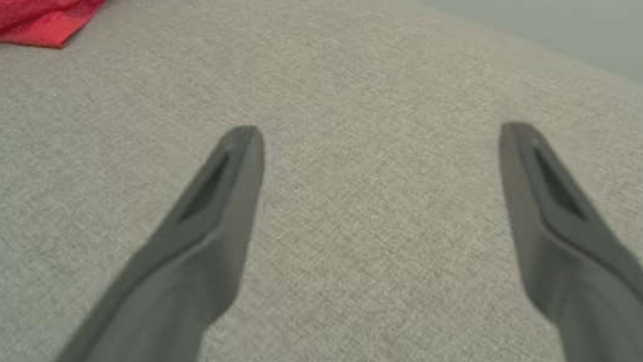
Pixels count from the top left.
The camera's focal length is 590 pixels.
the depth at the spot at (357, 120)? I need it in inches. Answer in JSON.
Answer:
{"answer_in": 12.9}
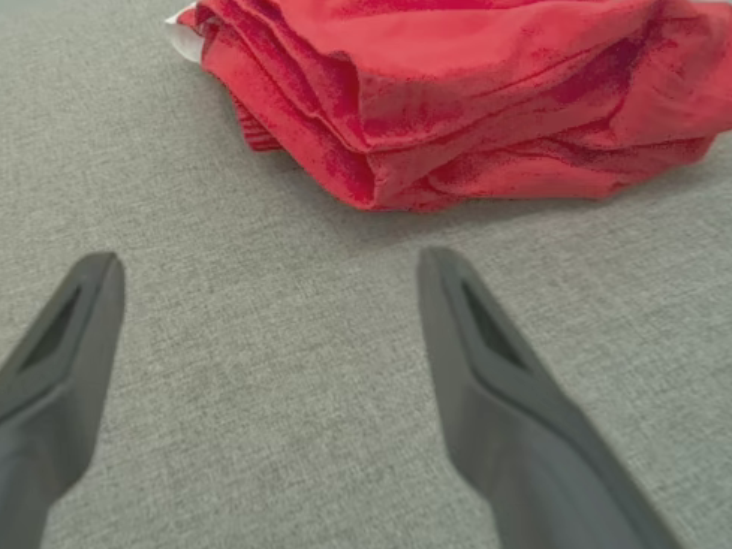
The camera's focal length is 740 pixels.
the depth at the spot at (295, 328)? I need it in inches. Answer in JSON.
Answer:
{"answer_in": 8.2}
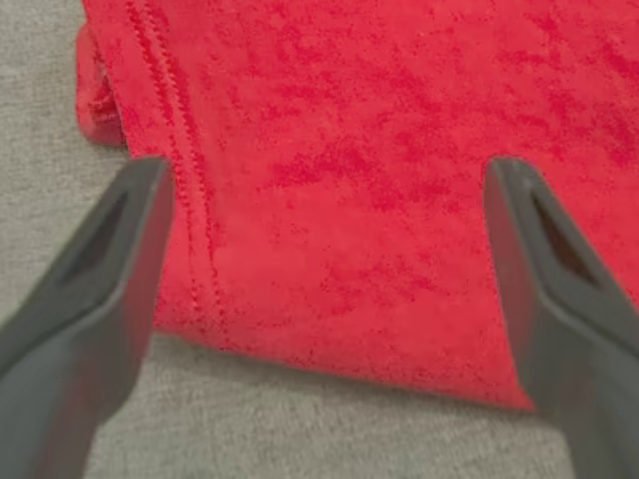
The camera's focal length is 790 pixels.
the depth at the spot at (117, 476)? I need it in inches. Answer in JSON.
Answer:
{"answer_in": 6.9}
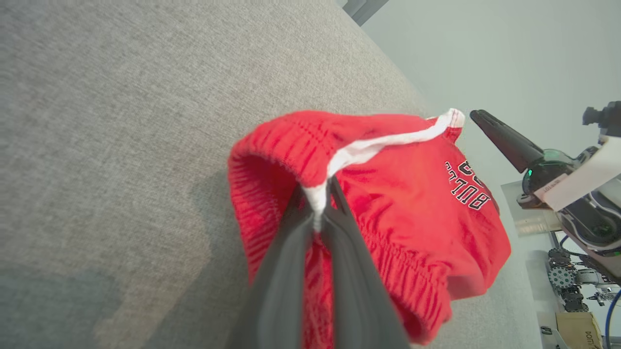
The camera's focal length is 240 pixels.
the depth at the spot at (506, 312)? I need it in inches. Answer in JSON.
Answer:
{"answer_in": 11.7}
